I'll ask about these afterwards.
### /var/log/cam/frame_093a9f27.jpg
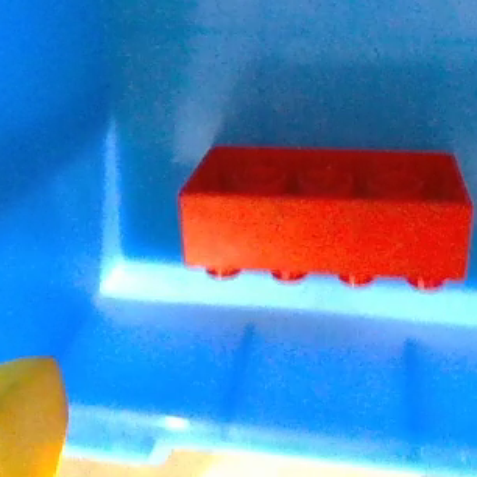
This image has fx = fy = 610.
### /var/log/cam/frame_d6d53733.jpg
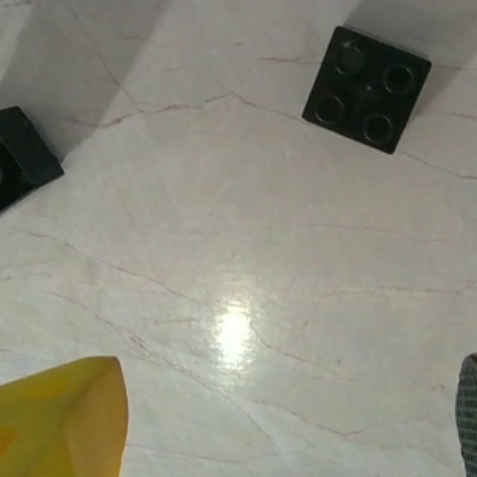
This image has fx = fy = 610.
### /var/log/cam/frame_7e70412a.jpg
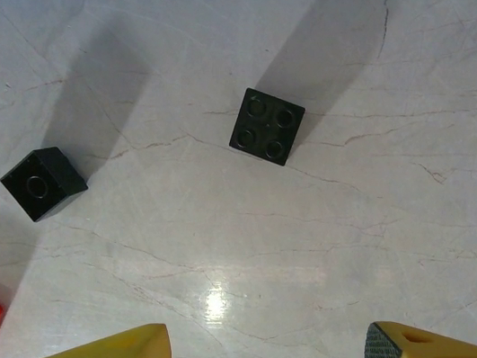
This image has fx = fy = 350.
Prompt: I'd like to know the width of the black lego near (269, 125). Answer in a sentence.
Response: The black lego near (269, 125) has a width of 1.2 inches.

